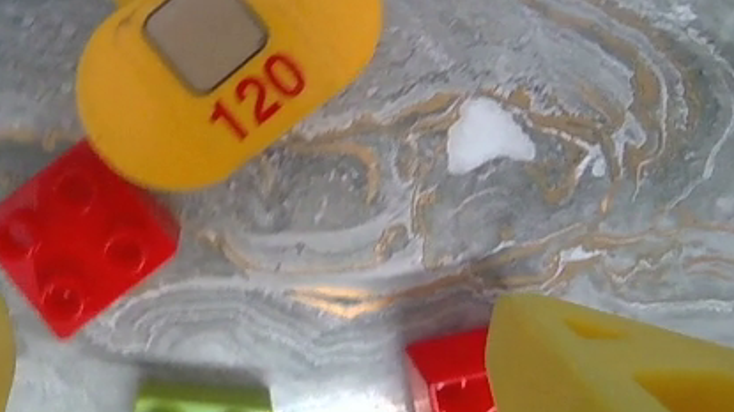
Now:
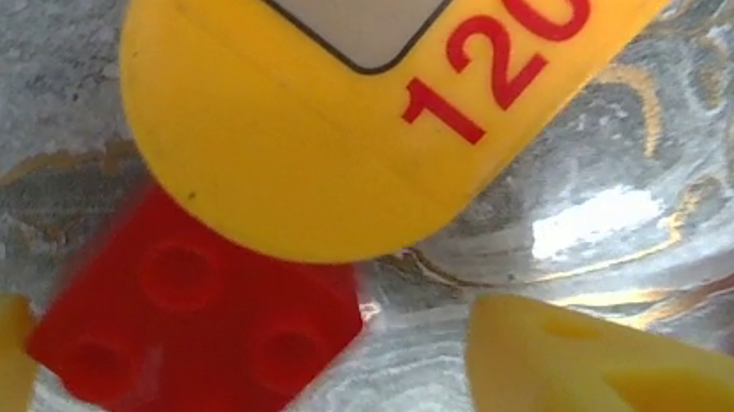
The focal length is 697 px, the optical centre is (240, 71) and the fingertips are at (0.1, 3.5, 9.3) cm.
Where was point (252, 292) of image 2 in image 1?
[116, 216]
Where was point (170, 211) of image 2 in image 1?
[83, 151]
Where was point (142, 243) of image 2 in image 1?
[59, 170]
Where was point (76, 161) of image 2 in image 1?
[29, 138]
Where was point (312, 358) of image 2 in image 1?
[140, 261]
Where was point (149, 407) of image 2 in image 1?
[38, 276]
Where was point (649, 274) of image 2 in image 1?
[360, 280]
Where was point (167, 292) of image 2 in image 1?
[68, 205]
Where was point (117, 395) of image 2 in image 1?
[21, 264]
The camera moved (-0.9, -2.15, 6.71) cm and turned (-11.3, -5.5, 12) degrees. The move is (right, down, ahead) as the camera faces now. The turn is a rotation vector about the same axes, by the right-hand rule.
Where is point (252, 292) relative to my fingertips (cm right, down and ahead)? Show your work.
In image 1: (116, 216)
Lens distortion: small
Without the rotation = (116, 216) rotated by (11.3, 5.5, -12) degrees = (203, 91)
Disparity in y = 91 - 292 = -201 px
Pixels from centre = 91 - 71 = 20 px
Depth = (focal length * move down - pixels from centre * move ahead) / disparity = (697 * (-2.15) - 20 * 6.71) / (-201) = (-1498.55 - 134.2) / (-201) = -1632.75 / (-201) = 8.1 cm
Right of the camera = (x - centre x) * depth / focal length = (252 - 240) * 8.1 / 697 = 0.1 cm
Down from the camera = (y - centre y) * depth / focal length = (292 - 71) * 8.1 / 697 = 2.6 cm
Offset = (right, down, depth) - fingertips = (0.1, 2.6, 8.1) - (0.1, 3.5, 9.3) = (0.0, -0.9, -1.2) cm
Between the fingers? maybe
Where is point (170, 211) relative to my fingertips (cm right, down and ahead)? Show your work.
In image 1: (83, 151)
Lens distortion: small
Without the rotation = (83, 151) rotated by (11.3, 5.5, -12) degrees = (158, 37)
Disparity in y = 37 - 211 = -174 px
Pixels from centre = 37 - 71 = -34 px
Depth = (focal length * move down - pixels from centre * move ahead) / disparity = (697 * (-2.15) - (-34) * 6.71) / (-174) = (-1498.55 - (-228.14)) / (-174) = -1270.41 / (-174) = 7.3 cm
Right of the camera = (x - centre x) * depth / focal length = (170 - 240) * 7.3 / 697 = -0.7 cm
Down from the camera = (y - centre y) * depth / focal length = (211 - 71) * 7.3 / 697 = 1.5 cm
Offset = (right, down, depth) - fingertips = (-0.7, 1.5, 7.3) - (0.1, 3.5, 9.3) = (-0.8, -2.0, -2.0) cm
Between the fingers? no
